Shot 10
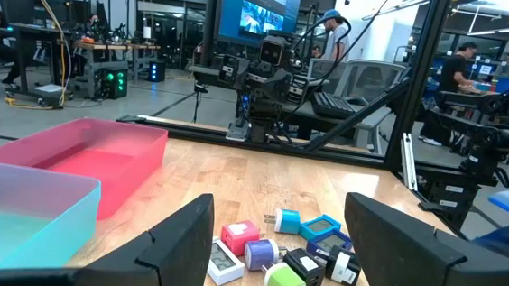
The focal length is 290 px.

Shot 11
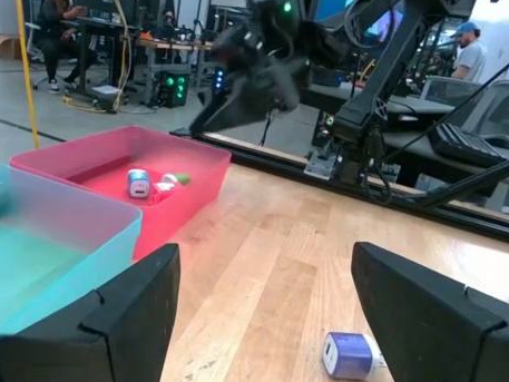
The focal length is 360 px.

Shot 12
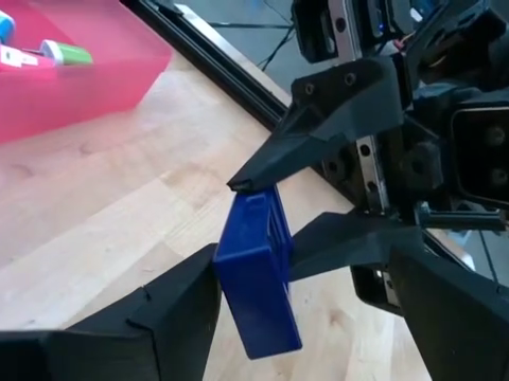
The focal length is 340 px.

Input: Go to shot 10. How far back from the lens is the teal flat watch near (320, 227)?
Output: Approx. 42.5 cm
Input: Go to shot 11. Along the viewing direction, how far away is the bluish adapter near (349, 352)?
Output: Approx. 28.4 cm
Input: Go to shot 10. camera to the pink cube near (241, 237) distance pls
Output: Approx. 35.8 cm
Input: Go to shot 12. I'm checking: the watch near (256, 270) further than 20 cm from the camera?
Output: No
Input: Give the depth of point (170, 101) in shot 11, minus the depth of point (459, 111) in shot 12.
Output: 470.8 cm
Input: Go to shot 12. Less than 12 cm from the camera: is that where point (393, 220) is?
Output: No
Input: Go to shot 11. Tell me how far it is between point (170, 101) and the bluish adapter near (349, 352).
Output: Approx. 491.9 cm
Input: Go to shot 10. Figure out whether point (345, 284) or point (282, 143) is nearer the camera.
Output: Point (345, 284)
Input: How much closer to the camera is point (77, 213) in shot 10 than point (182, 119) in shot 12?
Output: 9.1 cm
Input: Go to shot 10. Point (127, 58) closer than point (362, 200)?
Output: No
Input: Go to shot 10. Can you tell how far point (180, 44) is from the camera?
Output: Approx. 529.2 cm
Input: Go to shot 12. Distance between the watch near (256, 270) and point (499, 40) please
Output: Approx. 18.6 cm
